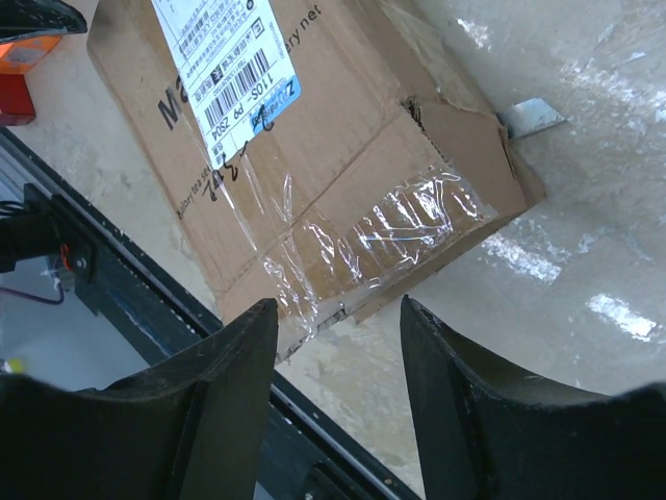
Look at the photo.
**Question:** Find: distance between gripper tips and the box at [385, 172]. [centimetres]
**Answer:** About 5 centimetres.

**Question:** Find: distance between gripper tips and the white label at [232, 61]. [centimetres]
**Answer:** About 14 centimetres.

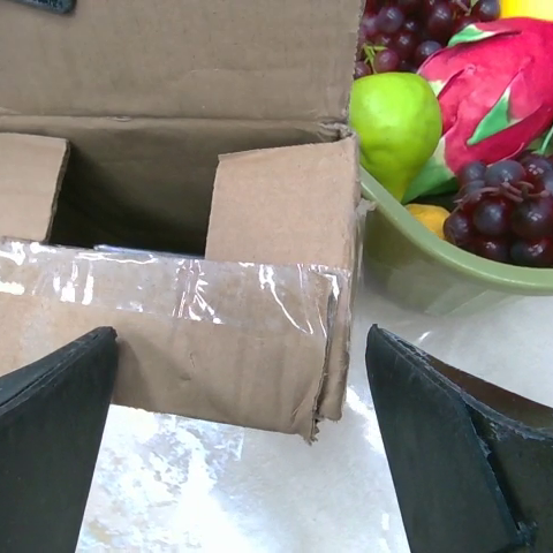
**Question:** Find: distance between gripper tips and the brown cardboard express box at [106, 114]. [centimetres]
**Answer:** About 10 centimetres.

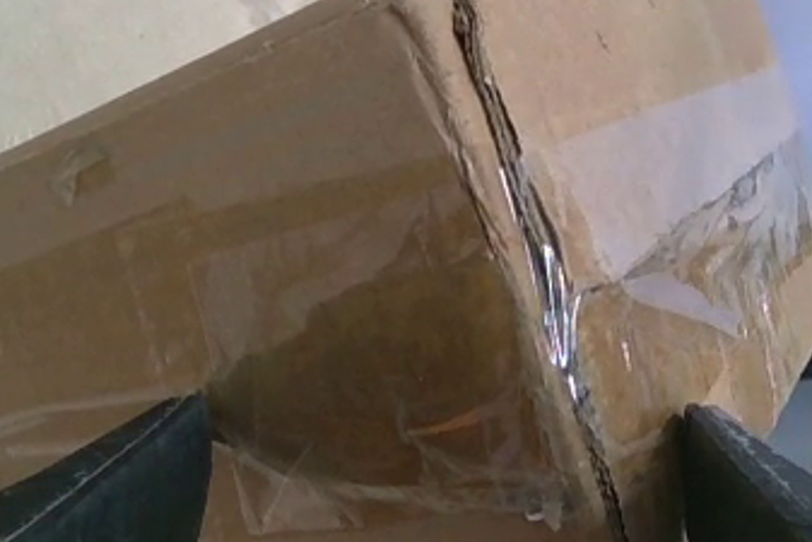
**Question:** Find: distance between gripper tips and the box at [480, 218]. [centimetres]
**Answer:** About 5 centimetres.

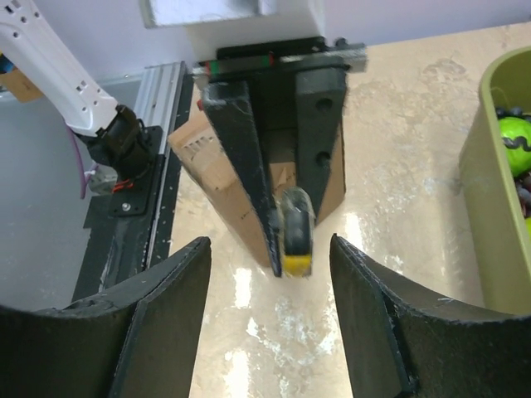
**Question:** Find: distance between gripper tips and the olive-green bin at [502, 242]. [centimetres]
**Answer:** About 29 centimetres.

